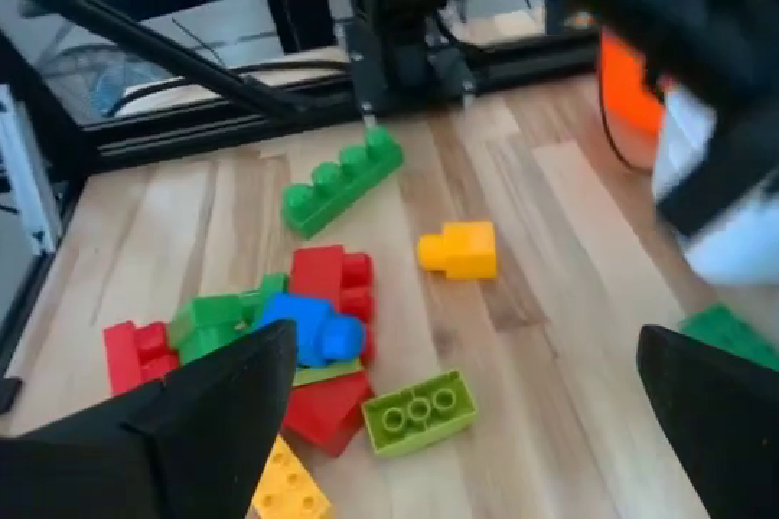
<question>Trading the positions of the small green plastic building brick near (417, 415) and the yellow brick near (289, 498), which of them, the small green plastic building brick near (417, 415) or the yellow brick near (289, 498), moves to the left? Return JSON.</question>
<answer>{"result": "the small green plastic building brick"}</answer>
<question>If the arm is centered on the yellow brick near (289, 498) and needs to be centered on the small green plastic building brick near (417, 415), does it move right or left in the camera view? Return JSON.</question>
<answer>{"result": "right"}</answer>
